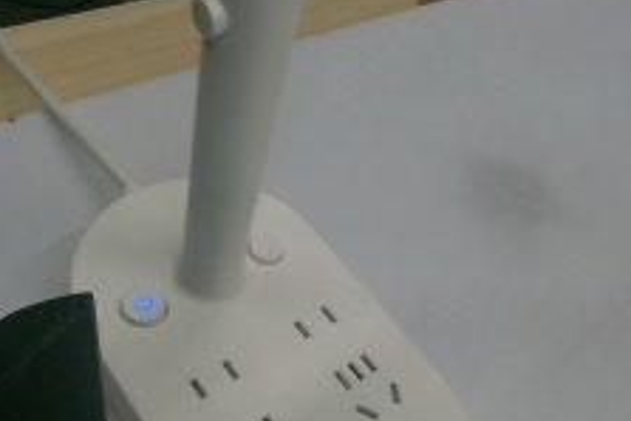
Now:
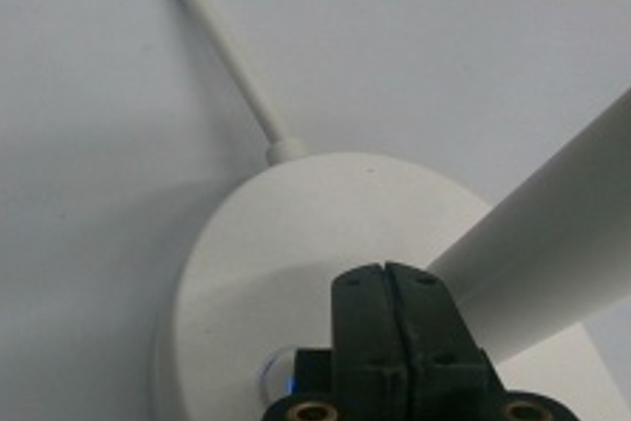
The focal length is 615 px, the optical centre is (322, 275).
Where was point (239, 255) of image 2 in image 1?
[101, 250]
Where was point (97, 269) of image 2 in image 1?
[35, 285]
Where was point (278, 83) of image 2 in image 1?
[131, 153]
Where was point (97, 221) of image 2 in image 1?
[30, 260]
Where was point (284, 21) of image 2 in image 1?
[130, 113]
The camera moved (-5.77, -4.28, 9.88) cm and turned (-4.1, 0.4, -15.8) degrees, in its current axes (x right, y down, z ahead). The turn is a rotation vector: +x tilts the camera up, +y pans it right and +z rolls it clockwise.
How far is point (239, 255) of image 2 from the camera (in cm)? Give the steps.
Same point in image 1: (101, 250)
Lens distortion: small
Without the rotation = (101, 250) rotated by (4.1, -0.4, 15.8) degrees = (116, 145)
Parallax in x = 116 - 239 = -123 px
Pixels from centre = 116 - 322 = -206 px
Depth = (focal length * move right - pixels from centre * move ahead) / parallax = (615 * (-5.77) - (-206) * 9.88) / (-123) = (-3548.55 - (-2035.28)) / (-123) = -1513.27 / (-123) = 12.3 cm
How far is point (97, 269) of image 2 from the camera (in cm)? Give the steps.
Same point in image 1: (35, 285)
Lens distortion: small
Without the rotation = (35, 285) rotated by (4.1, -0.4, 15.8) degrees = (42, 162)
Parallax in y = 162 - 269 = -107 px
Pixels from centre = 162 - 275 = -113 px
Depth = (focal length * move down - pixels from centre * move ahead) / parallax = (615 * (-4.28) - (-113) * 9.88) / (-107) = (-2632.2 - (-1116.44)) / (-107) = -1515.76 / (-107) = 14.2 cm
